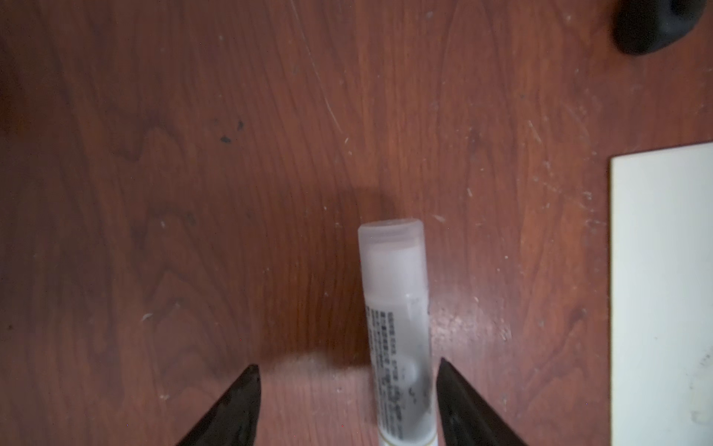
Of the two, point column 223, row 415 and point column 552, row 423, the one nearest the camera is point column 223, row 415.
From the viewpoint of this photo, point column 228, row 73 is 102 mm away.
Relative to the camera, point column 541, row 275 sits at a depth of 118 mm.
